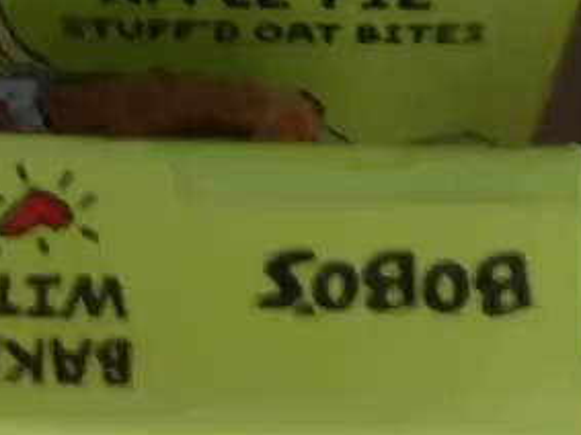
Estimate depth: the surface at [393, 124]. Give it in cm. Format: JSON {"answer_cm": 28.9}
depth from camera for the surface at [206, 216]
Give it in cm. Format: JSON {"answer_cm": 17.7}
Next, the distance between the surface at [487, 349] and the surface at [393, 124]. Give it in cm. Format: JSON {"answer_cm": 12.7}
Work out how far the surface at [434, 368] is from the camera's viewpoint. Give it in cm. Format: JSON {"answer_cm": 16.7}
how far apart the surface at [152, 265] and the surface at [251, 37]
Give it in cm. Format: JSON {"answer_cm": 10.0}
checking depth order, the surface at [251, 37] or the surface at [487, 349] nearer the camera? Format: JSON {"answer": "surface at [487, 349]"}
